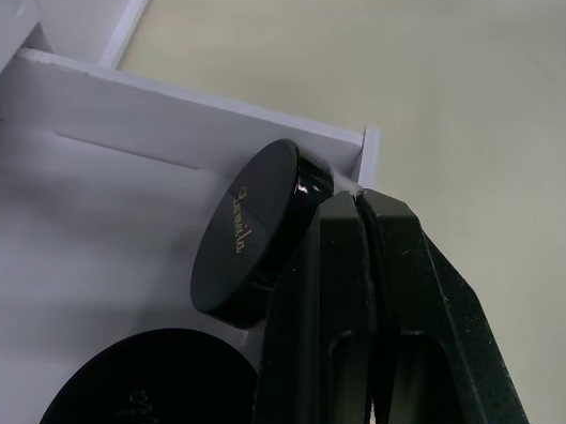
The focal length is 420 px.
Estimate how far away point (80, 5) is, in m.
0.18
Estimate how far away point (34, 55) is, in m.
0.14
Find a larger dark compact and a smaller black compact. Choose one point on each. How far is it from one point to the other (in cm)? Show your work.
Larger dark compact: pixel (134, 388), depth ≈ 9.9 cm
Smaller black compact: pixel (255, 232), depth ≈ 10.5 cm
Offset across the image ≈ 4.6 cm
Depth offset = 10.5 - 9.9 = 0.6 cm
Total distance = √(offset across the image² + depth offset²) = √(4.6² + 0.6²) = 4.6 cm
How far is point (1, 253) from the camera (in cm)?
15.0
